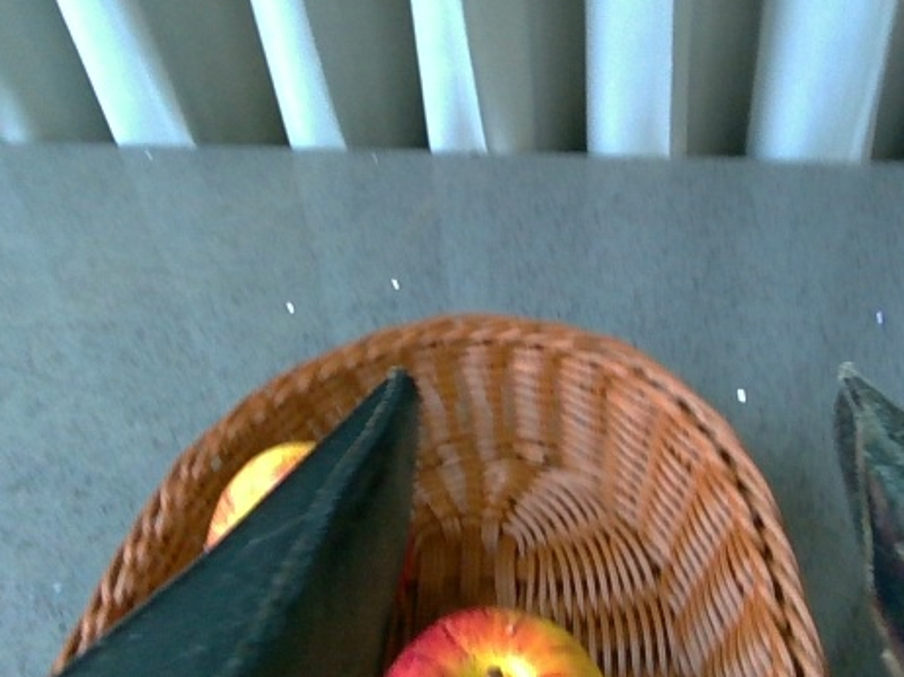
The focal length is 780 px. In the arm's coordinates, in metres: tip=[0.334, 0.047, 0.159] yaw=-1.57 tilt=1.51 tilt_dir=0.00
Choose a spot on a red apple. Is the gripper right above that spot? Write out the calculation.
Red apple: pixel (480, 650)
Where the gripper would land: below the picture
Error right in the picture ≈ -0.029 m
Error up in the picture ≈ 0.050 m
Picture right, in the arm's axes = (cos(yaw), sin(yaw)) = (cos(-1.57), sin(-1.57)) = (0.001, -1.000)
Picture up, in the arm's axes = (-sin(yaw), cos(yaw)) = (1.000, 0.001)
Move = error right * picture right + error up * picture up = -0.029 * (0.001, -1.000) + 0.050 * (1.000, 0.001) = (0.050, 0.029) m
Goal = tip + move = (0.334, 0.047) + (0.050, 0.029) = (0.384, 0.076) m
Distance to move = sqrt(0.050^2 + 0.029^2) = 0.058 m
Lined up (within 0.02 m)? 0.058 >= 0.02, so no
